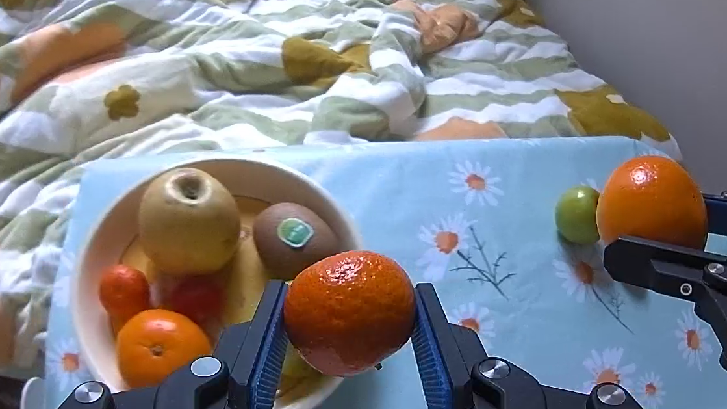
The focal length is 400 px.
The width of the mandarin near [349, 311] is 3.6 cm.
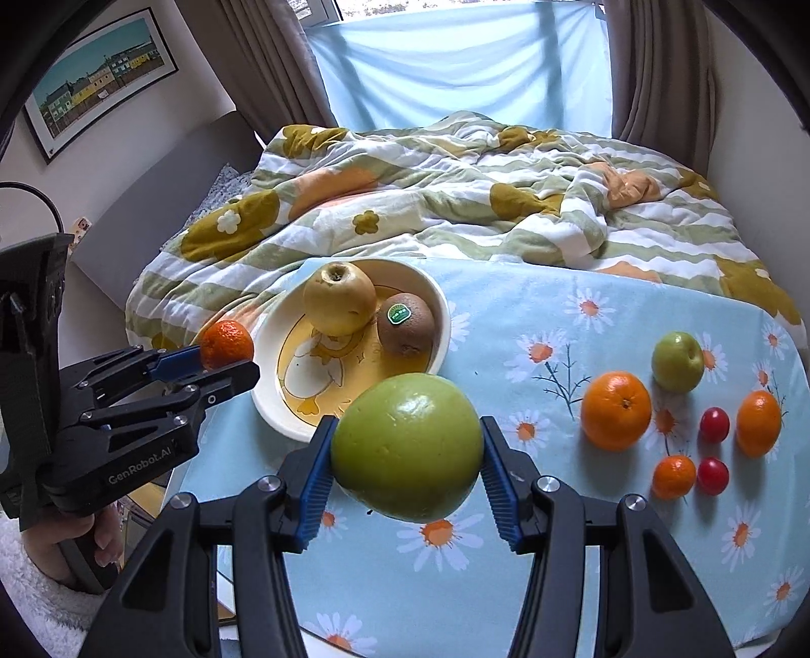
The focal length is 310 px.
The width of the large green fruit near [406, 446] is 5.0 cm.
